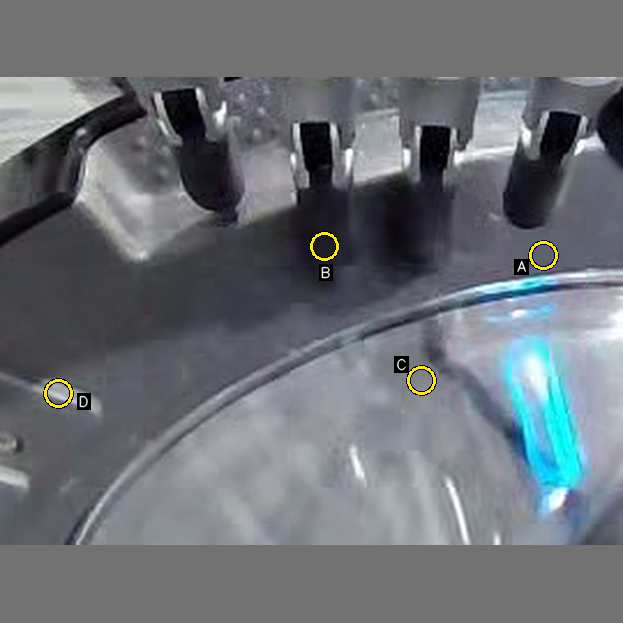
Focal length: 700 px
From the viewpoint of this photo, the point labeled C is 19 centimeters away.
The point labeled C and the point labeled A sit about 5 centimeters from each other.
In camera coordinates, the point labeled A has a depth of 16 centimeters.
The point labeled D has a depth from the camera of 17 centimeters.
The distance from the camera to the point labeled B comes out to 15 centimeters.
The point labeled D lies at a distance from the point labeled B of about 7 centimeters.
